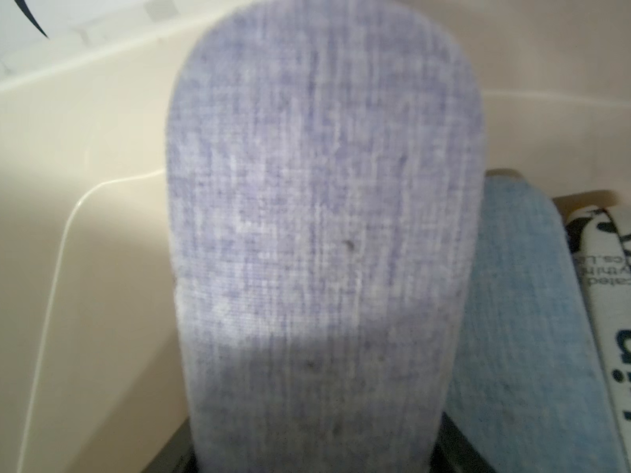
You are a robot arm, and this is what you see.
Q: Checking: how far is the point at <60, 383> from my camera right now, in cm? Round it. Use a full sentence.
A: In camera coordinates, the point at <60, 383> has a depth of 13 centimeters.
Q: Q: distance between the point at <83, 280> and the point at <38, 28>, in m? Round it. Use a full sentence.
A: Going straight from the point at <83, 280> to the point at <38, 28> covers 0.31 meters.
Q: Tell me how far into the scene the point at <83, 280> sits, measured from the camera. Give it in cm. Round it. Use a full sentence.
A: From the lens, the point at <83, 280> is about 13 centimeters away.
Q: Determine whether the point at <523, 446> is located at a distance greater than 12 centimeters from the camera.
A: No.
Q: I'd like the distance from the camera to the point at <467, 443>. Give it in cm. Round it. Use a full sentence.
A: The z-distance from the camera to the point at <467, 443> is 6 centimeters.
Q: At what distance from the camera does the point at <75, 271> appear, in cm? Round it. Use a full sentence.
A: The depth of the point at <75, 271> is 13 centimeters.
